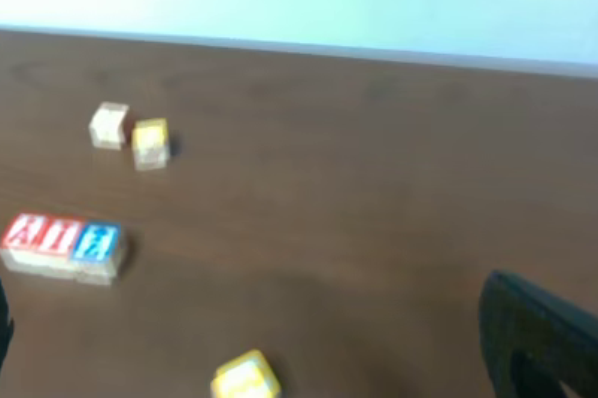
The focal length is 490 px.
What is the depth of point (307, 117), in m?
0.535
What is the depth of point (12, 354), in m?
0.337
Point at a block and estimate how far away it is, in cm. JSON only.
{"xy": [109, 121], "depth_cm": 48.7}
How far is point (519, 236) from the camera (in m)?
0.408
